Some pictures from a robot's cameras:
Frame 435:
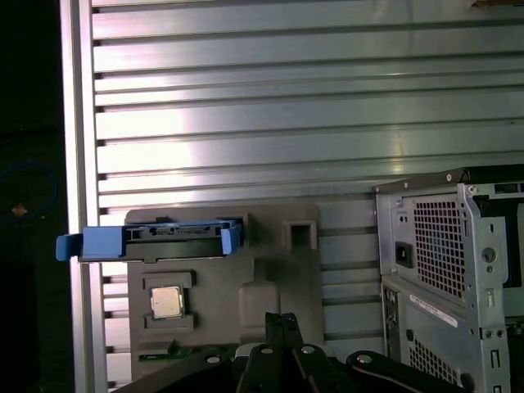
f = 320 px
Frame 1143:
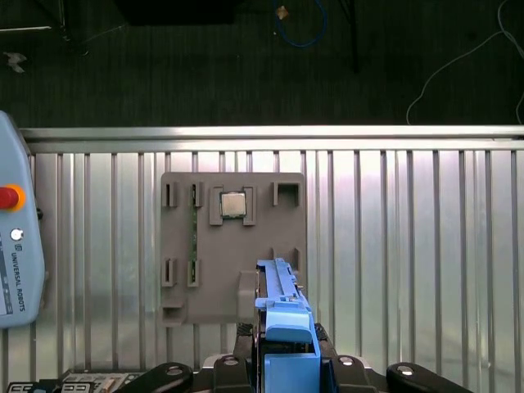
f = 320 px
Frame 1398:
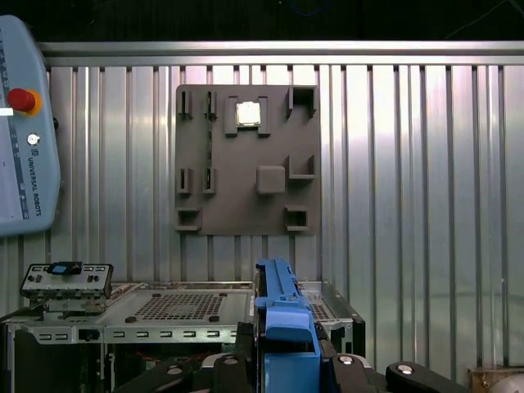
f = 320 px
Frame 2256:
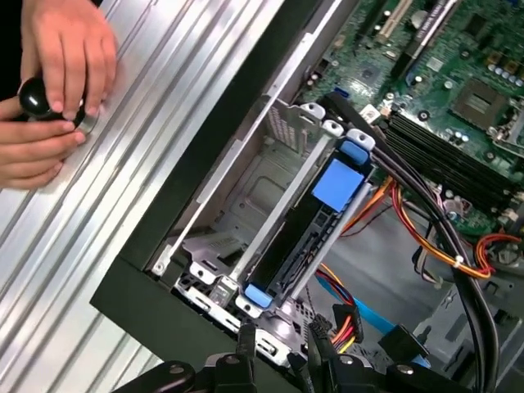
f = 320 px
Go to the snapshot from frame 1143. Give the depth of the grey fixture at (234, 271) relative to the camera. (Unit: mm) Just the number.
465
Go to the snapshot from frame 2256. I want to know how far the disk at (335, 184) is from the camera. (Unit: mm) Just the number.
194
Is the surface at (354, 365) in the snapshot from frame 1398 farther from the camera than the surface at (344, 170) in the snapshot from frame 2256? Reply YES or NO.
NO
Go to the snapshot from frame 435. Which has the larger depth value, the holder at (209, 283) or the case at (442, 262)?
holder
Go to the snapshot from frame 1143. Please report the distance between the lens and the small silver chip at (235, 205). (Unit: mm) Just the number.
454
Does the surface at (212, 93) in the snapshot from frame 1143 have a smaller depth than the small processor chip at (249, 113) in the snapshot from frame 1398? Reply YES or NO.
NO
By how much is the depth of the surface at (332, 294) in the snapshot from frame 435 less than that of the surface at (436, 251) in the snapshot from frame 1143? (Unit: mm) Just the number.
108
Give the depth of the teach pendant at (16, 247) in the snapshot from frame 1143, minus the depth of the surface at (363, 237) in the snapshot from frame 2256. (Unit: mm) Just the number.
85
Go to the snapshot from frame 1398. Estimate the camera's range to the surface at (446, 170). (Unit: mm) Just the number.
480
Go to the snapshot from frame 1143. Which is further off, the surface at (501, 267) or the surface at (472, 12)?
surface at (472, 12)
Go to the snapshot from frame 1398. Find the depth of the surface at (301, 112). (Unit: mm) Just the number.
470
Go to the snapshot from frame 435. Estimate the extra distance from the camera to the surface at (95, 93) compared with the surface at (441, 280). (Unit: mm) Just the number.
110
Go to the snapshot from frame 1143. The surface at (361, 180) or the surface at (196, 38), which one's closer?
surface at (361, 180)
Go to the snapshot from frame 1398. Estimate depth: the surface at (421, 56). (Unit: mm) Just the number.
481
